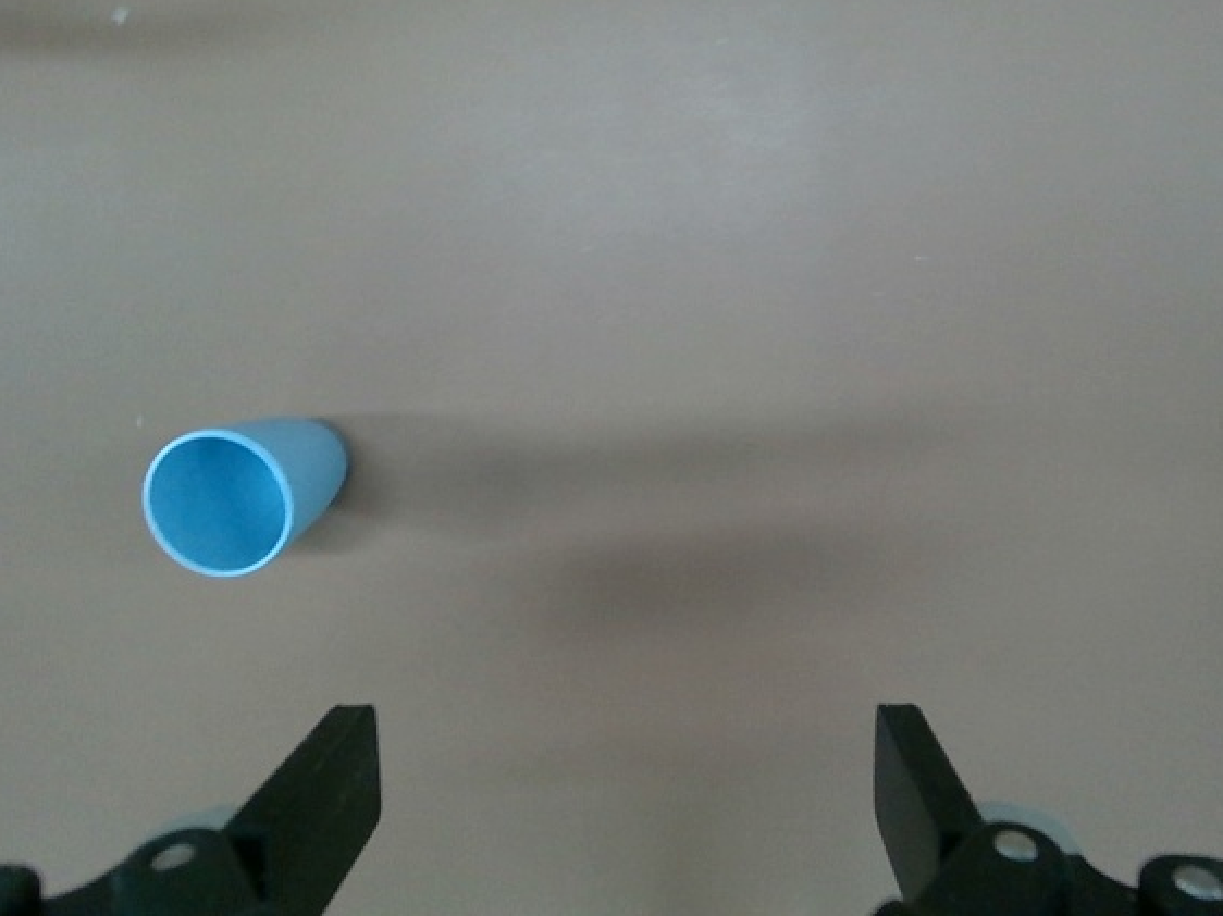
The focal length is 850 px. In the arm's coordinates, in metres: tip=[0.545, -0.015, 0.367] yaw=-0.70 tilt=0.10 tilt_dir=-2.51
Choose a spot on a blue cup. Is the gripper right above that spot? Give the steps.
Blue cup: at (233, 492)
Where the gripper would land: (681, 390)
Gap right in the picture ≈ -0.274 m
Gap up in the picture ≈ -0.052 m
Picture right, in the arm's axes = (cos(yaw), sin(yaw)) = (cos(-0.70), sin(-0.70)) = (0.765, -0.644)
Picture up, in the arm's axes = (-sin(yaw), cos(yaw)) = (0.644, 0.765)
Move = gap right * picture right + gap up * picture up = -0.274 * (0.765, -0.644) + (-0.052) * (0.644, 0.765) = (-0.243, 0.137) m
Goal = tip + move = (0.545, -0.015) + (-0.243, 0.137) = (0.302, 0.122) m
Distance to move = sqrt((-0.243)^2 + 0.137^2) = 0.279 m
Lined up (within 0.02 m)? 0.279 >= 0.02, so no
